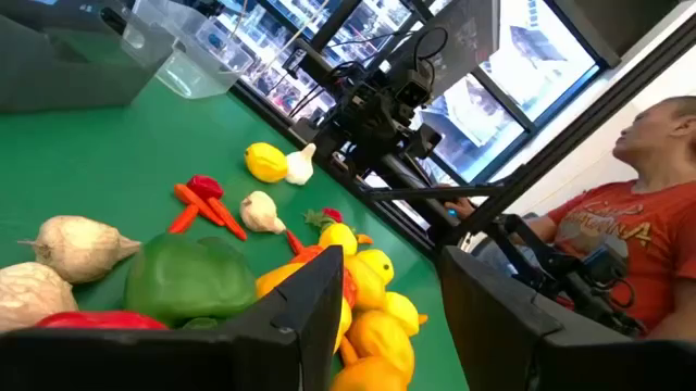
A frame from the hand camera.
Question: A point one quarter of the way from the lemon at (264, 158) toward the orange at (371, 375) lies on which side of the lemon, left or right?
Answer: right

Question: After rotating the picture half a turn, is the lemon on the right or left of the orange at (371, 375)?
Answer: right

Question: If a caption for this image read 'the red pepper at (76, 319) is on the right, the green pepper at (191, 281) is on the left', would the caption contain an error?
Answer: yes

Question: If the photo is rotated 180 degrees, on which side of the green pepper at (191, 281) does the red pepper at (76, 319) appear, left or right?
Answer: right

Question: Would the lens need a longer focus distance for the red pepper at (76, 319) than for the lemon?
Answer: no

